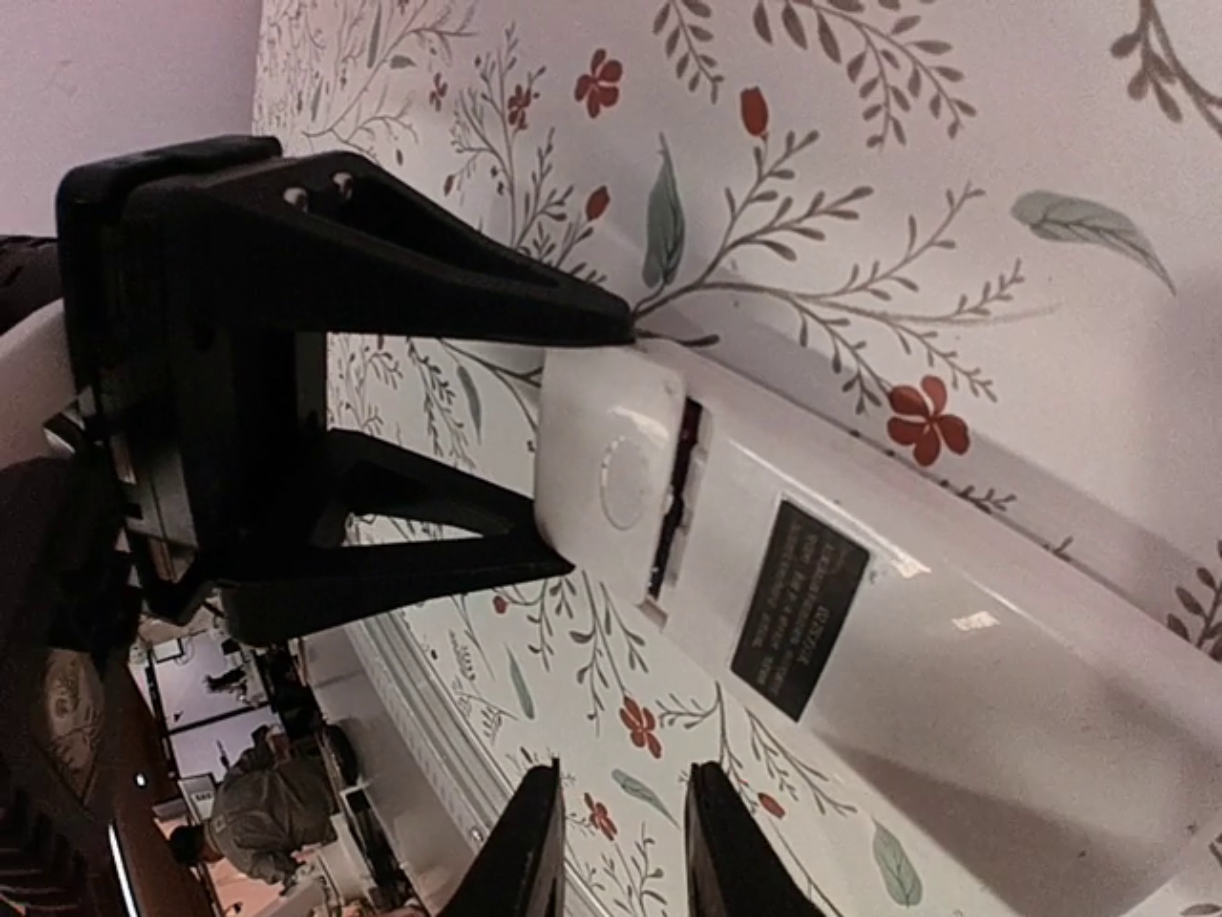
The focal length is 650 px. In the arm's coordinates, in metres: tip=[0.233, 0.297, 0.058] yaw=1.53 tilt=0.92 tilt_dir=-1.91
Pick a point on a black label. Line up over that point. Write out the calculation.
Black label: at (812, 572)
Where the gripper would land: (750, 719)
Error right in the picture ≈ 0.012 m
Error up in the picture ≈ 0.034 m
Picture right, in the arm's axes = (cos(yaw), sin(yaw)) = (cos(1.53), sin(1.53)) = (0.041, 0.999)
Picture up, in the arm's axes = (-sin(yaw), cos(yaw)) = (-0.999, 0.041)
Move = error right · picture right + error up · picture up = 0.012 · (0.041, 0.999) + 0.034 · (-0.999, 0.041) = (-0.033, 0.013) m
Goal = tip + move = (0.233, 0.297) + (-0.033, 0.013) = (0.200, 0.310) m
Length of the move = √((-0.033)² + 0.013²) = 0.035 m
Already lined up (within 0.02 m)? 0.035 ≥ 0.02, so no
